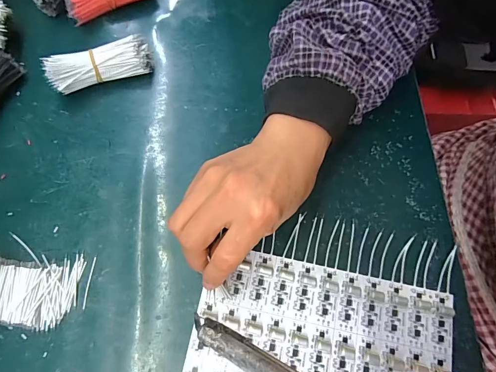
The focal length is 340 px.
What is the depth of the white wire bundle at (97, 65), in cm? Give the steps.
Edges: (46, 78), (151, 51)
Physical size ≈ 10.5 cm
Apparent size = √((151 − 46)² + (78 − 51)²) = 108 px
Distance from the camera = focal length × physical size ÷ apparent size = 340 × 10.5 ÷ 108 = 33.1 cm
